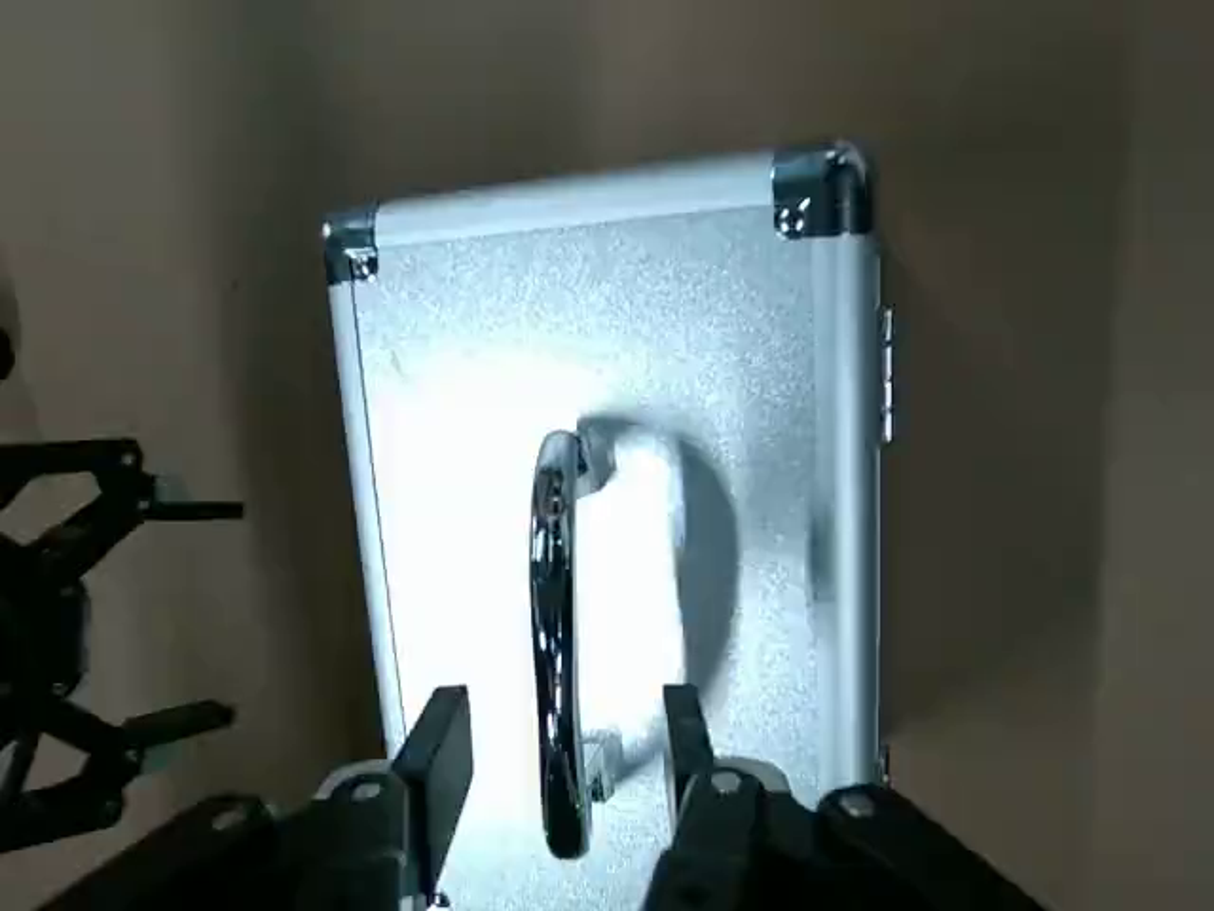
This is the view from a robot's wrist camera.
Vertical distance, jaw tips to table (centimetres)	21.2
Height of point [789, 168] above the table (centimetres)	16.0
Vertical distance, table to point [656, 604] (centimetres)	15.7
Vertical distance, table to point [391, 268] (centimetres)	16.1
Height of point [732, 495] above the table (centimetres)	15.8
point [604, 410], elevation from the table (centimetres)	15.9
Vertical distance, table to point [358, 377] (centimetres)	16.1
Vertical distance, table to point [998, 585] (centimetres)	0.0
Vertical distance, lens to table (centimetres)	34.3
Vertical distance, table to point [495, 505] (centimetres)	16.0
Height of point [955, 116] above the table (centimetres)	0.0
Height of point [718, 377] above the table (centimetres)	15.9
